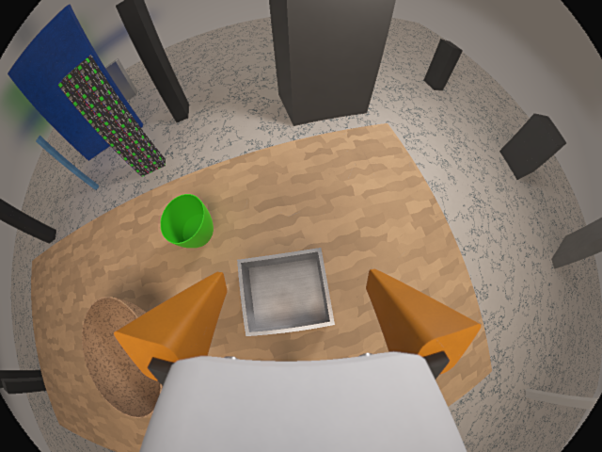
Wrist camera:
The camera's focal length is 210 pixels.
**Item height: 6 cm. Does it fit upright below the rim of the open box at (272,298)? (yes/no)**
No

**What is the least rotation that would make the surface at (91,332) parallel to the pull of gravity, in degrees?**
9°

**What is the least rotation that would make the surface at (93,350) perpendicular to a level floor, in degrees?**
11°

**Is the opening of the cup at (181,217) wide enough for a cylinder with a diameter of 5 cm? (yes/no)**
Yes

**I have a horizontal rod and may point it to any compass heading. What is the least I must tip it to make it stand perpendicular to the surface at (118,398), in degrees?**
10°

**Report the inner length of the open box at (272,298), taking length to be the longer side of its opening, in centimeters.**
10 cm

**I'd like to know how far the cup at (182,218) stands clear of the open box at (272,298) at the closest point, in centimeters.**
7 cm

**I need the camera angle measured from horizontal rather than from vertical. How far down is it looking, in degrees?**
70°

